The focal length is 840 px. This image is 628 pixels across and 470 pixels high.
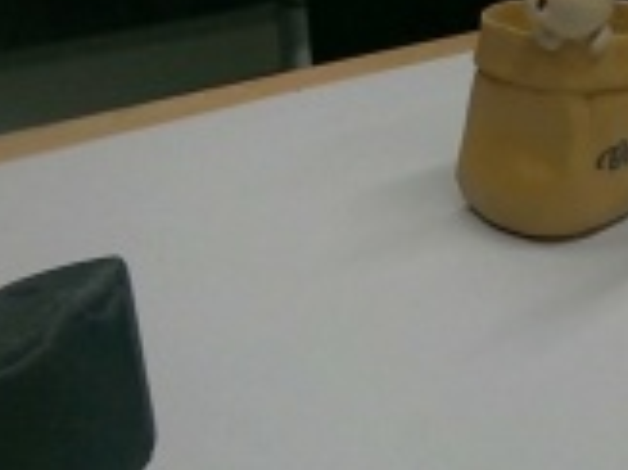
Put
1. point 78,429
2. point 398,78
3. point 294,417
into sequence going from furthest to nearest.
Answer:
point 398,78
point 294,417
point 78,429

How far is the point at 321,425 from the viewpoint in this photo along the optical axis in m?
0.237

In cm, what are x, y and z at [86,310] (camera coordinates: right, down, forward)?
(-2.0, 0.7, 8.1)

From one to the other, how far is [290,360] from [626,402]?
0.105 metres

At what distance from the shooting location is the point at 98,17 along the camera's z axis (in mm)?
1925

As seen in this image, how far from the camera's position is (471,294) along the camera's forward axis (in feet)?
0.964

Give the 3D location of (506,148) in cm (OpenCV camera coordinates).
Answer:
(7.3, -3.3, 31.6)

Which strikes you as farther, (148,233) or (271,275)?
(148,233)

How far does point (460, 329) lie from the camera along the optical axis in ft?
0.900

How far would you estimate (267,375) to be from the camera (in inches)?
10.32

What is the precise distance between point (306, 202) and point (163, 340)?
112 mm

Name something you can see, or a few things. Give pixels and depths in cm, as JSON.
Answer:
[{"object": "pot", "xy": [564, 125], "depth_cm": 30.1}]

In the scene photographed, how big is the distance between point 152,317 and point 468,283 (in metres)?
0.109

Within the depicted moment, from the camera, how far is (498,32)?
0.307 m

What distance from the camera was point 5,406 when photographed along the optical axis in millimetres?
70

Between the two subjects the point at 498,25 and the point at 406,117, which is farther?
the point at 406,117

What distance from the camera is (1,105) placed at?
1726 millimetres

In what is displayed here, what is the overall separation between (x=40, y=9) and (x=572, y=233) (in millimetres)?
1710
